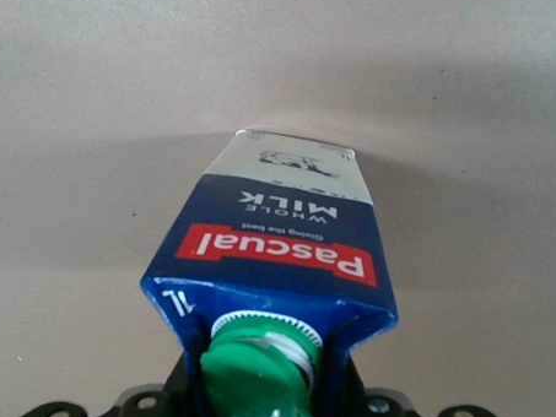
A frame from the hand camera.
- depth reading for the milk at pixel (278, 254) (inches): 5.6
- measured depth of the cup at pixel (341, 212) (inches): Cup not visible
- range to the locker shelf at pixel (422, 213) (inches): Can't see any locker shelf
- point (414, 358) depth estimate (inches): 13.9
